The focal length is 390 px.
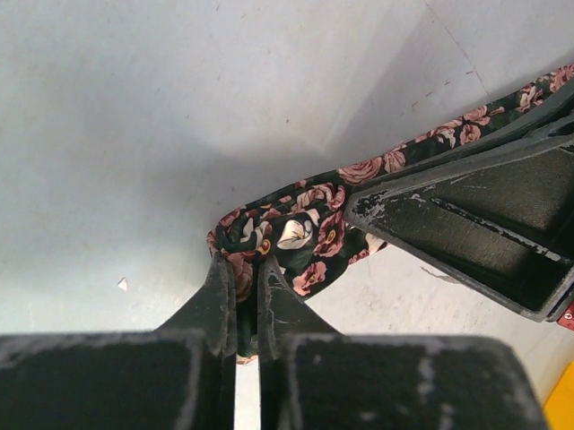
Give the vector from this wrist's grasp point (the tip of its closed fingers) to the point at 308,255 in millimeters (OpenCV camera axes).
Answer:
(23, -2, 9)

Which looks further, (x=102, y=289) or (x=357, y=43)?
(x=357, y=43)

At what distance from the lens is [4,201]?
0.371 feet

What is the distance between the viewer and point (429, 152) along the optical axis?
0.659 ft

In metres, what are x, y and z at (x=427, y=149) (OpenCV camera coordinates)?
(0.070, -0.033, 0.201)

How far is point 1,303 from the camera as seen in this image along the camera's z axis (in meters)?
0.12

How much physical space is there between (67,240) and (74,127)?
3.9cm

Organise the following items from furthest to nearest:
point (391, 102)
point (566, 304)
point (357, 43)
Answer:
point (391, 102), point (357, 43), point (566, 304)

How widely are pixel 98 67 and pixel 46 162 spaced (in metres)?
0.04

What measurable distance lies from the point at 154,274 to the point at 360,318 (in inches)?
5.24

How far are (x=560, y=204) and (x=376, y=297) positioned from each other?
0.12 meters

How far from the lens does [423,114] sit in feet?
0.70

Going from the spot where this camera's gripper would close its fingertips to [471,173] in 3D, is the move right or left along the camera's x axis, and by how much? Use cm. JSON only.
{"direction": "right", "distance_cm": 8.2}

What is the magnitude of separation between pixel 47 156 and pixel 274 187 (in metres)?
0.09

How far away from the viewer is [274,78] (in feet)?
0.51

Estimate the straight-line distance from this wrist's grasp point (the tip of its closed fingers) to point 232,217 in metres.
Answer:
0.02

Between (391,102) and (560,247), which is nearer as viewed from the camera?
(560,247)

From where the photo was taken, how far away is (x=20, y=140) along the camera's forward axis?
11.1cm

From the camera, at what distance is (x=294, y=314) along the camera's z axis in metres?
0.09

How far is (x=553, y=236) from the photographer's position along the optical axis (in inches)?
5.66

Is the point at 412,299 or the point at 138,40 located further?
the point at 412,299

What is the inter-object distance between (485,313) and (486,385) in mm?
335

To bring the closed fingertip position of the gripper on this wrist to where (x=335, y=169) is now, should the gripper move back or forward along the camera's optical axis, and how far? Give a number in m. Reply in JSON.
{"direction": "forward", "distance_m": 0.029}

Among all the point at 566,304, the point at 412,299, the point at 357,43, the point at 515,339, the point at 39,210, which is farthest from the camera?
the point at 515,339

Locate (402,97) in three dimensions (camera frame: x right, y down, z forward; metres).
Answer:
(0.058, -0.060, 0.200)

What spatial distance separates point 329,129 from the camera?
179 mm

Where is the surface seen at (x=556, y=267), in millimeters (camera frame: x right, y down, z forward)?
(93, 18, 139)
